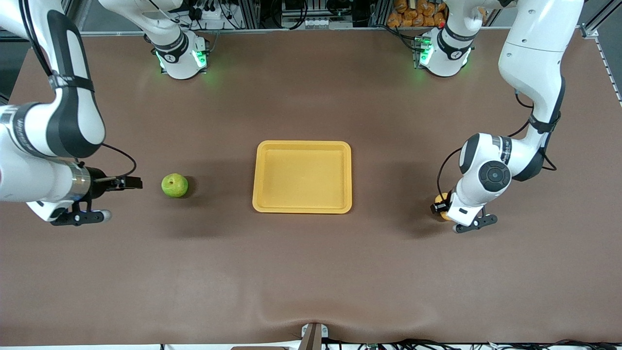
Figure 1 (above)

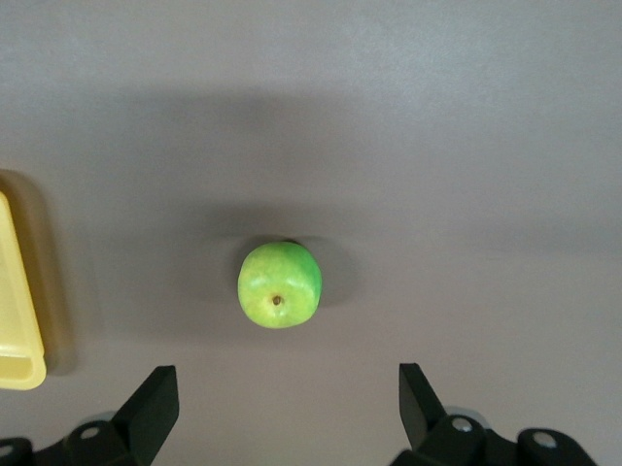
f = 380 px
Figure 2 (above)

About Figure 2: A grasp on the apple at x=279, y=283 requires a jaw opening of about 7.7 cm.
